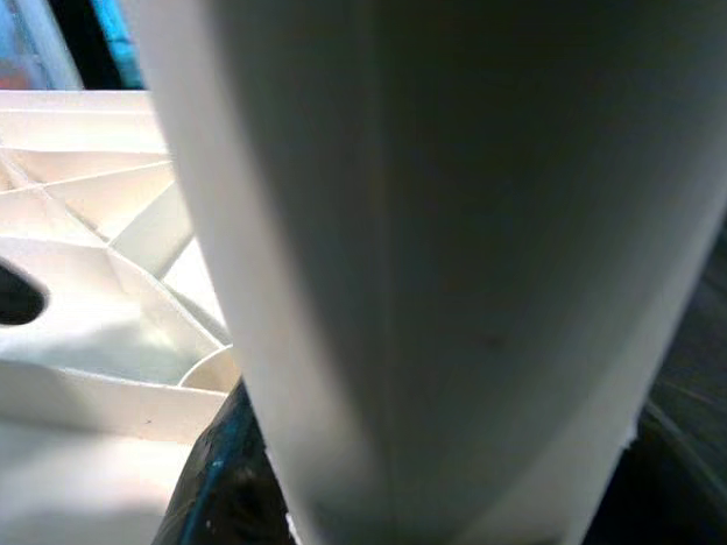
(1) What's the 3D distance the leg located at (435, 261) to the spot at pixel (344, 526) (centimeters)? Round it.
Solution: 4 cm
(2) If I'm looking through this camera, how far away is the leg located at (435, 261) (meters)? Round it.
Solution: 0.05 m
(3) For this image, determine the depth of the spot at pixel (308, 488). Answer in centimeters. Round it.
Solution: 6 cm
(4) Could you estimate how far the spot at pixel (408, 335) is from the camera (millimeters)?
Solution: 52 mm
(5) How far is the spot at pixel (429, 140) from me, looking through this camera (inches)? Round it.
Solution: 2 in
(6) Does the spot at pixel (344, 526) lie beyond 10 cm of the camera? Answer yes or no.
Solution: no
